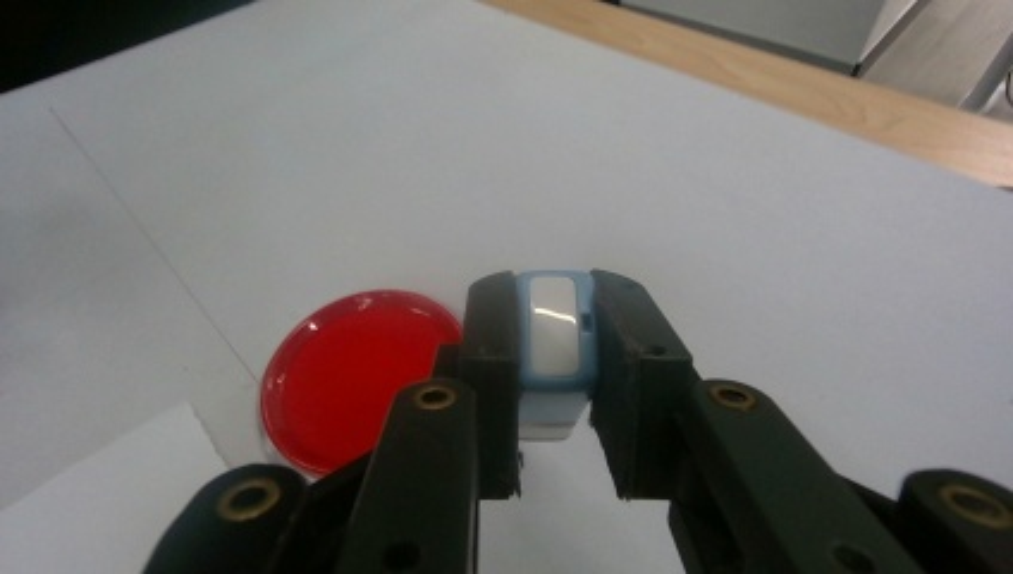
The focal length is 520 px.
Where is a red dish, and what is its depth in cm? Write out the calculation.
Location: (357, 352)
Edge pixels: (282, 451), (409, 292)
Size in pixels = √((409 − 282)² + (451 − 292)²) = 203 px
True size ≈ 7.2 cm
Distance = focal length × true size ÷ size in pixels = 520 × 7.2 ÷ 203 = 18.4 cm
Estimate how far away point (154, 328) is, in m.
0.224
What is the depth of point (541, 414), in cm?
9.7
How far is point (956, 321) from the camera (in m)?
0.199
